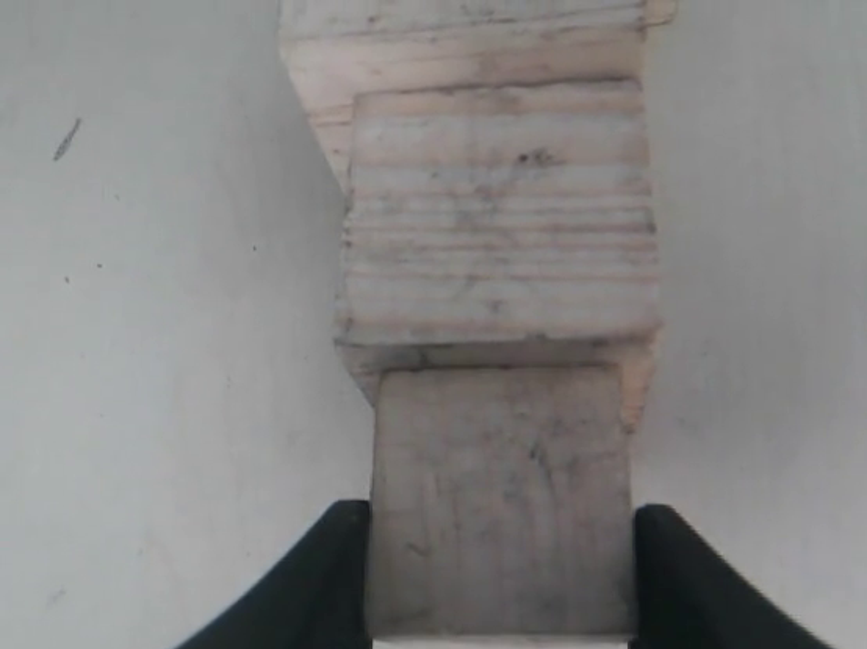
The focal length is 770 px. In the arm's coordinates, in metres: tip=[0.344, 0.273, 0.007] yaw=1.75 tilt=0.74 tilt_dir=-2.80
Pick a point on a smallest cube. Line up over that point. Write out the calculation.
Smallest cube: at (501, 493)
Where the gripper would land: (495, 549)
Offset right in the picture ≈ 0.002 m
Offset up in the picture ≈ 0.008 m
Picture right, in the arm's axes = (cos(yaw), sin(yaw)) = (cos(1.75), sin(1.75)) = (-0.178, 0.984)
Picture up, in the arm's axes = (-sin(yaw), cos(yaw)) = (-0.984, -0.178)
Move = offset right · picture right + offset up · picture up = 0.002 · (-0.178, 0.984) + 0.008 · (-0.984, -0.178) = (-0.008, 0.001) m
New position = tip + move = (0.344, 0.273) + (-0.008, 0.001) = (0.336, 0.274) m
Distance to move = √((-0.008)² + 0.001²) = 0.008 m
Lined up before the move (within 0.02 m)? 0.008 < 0.02, so yes
